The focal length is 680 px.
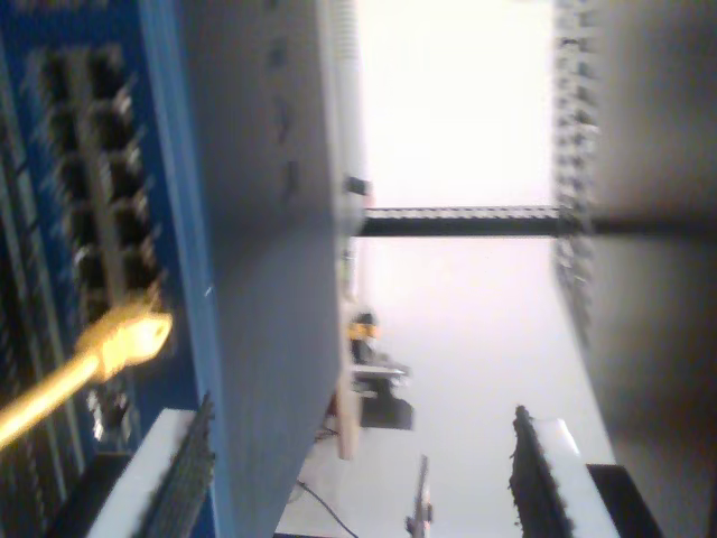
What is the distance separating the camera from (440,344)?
1017 millimetres

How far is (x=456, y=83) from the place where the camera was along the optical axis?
90.3cm

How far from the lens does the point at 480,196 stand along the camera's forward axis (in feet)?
3.093

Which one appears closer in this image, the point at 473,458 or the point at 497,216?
the point at 497,216

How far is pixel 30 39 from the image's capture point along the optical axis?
0.179m

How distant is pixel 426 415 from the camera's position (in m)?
1.029

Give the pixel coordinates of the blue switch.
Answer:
[178,168]

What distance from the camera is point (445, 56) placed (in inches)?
35.14

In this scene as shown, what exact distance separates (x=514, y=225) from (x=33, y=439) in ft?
2.549

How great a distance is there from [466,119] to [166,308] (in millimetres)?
772

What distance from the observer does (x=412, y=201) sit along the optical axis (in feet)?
3.118

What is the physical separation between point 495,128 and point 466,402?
406 mm

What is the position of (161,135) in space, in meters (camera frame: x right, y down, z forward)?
(-0.055, -0.035, 0.183)

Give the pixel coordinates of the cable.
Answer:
(52, 393)

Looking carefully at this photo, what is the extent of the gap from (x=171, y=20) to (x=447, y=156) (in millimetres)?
777

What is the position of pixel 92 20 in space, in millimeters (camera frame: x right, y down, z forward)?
(-71, -63, 177)

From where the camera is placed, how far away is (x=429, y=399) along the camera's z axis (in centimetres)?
102.8

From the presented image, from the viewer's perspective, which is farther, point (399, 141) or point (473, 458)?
point (473, 458)
